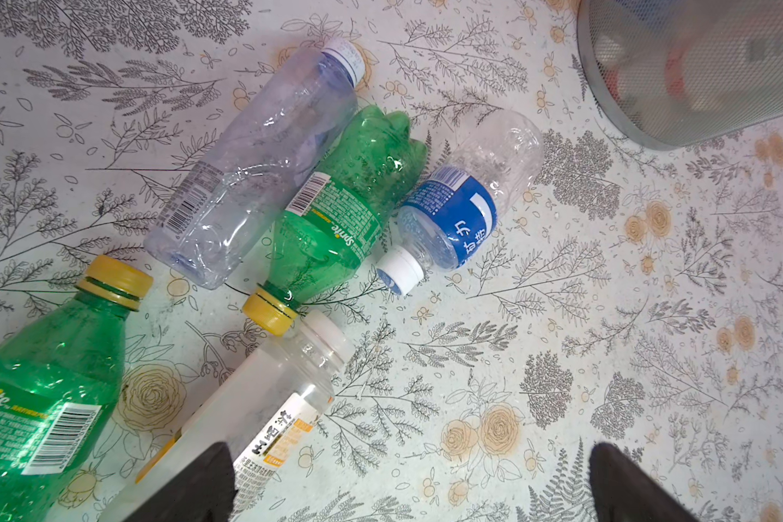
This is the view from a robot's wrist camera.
Query: Working up from the photo's lower edge, would the blue-labelled bottle at pixel (x=459, y=210) be met sooner than the orange-labelled bottle at pixel (x=268, y=414)?
Result: no
Query: In the camera's image, would moving the blue-labelled bottle at pixel (x=459, y=210) straight to the left head it toward the orange-labelled bottle at pixel (x=268, y=414)?
Result: yes
Query: If the wrist camera were rolled a half turn about its viewing axis before the shot, which side of the blue-labelled bottle at pixel (x=459, y=210) would the orange-labelled bottle at pixel (x=268, y=414) appear on, left or right?
Result: right
